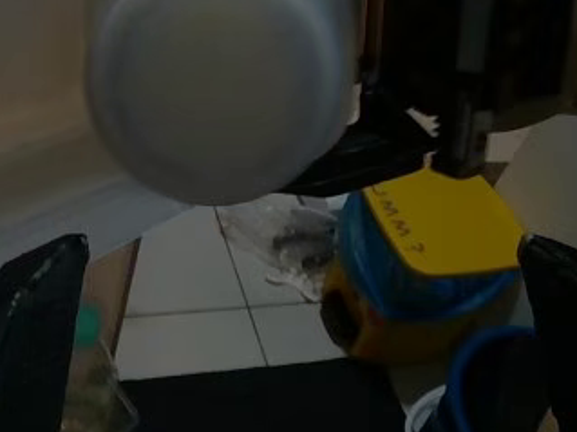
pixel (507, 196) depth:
122.6 centimeters
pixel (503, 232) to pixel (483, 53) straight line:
104.7 centimeters
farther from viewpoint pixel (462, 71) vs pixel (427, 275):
pixel (427, 275)
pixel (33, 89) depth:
41.7 centimeters
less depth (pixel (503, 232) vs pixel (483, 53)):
pixel (483, 53)
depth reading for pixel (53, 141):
43.7 centimeters
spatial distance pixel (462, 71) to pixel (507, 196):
110.3 centimeters
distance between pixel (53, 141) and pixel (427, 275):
73.7 centimeters
